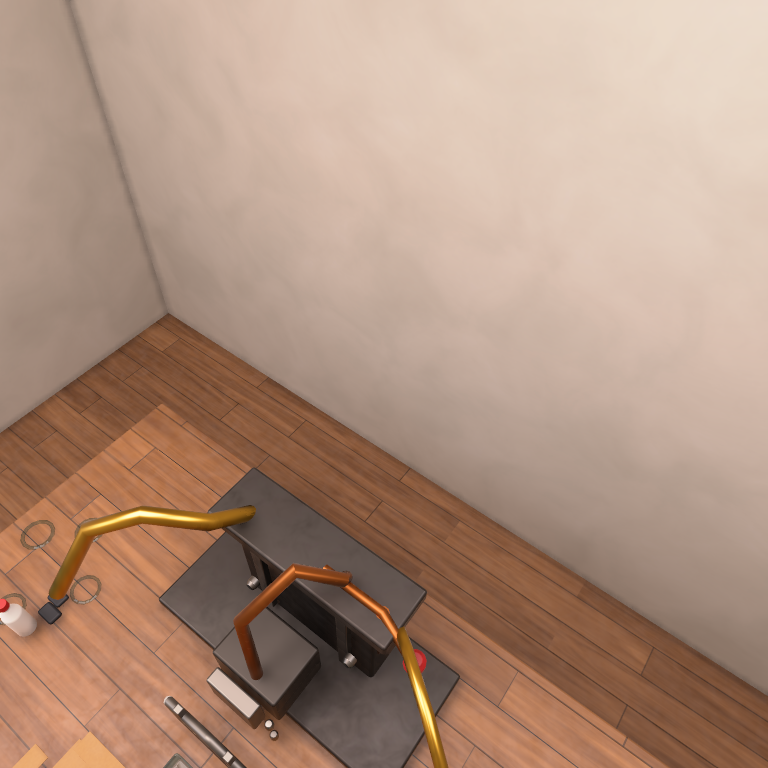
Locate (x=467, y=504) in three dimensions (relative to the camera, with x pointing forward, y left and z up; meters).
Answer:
(2.902, -0.377, -0.543)

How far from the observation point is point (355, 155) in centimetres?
198.5

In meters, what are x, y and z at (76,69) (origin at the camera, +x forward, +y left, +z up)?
(2.531, 1.209, 1.237)

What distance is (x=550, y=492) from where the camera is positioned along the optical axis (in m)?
2.460

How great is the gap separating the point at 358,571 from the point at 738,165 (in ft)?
3.858

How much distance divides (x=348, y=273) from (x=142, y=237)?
139.3 cm

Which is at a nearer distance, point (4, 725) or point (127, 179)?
point (4, 725)

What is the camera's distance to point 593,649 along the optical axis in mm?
2512

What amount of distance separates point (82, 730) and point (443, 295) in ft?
5.198

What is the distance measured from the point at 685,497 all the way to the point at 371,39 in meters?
1.639

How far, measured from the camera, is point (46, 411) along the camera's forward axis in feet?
10.379

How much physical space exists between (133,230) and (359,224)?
1.511m

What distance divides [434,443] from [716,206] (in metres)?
1.571

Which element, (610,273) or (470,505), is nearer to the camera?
(610,273)

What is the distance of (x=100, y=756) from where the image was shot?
1552 millimetres

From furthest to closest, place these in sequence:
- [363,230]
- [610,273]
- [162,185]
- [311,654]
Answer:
[162,185], [363,230], [610,273], [311,654]

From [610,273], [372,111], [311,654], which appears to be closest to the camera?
[311,654]

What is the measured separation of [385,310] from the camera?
238.1 cm

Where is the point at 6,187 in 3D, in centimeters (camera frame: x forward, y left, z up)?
(253.1, 148.4, 77.3)

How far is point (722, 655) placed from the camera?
95.92 inches

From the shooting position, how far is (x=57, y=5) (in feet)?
7.741

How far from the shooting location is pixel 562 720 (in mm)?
1636

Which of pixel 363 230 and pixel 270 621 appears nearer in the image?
pixel 270 621
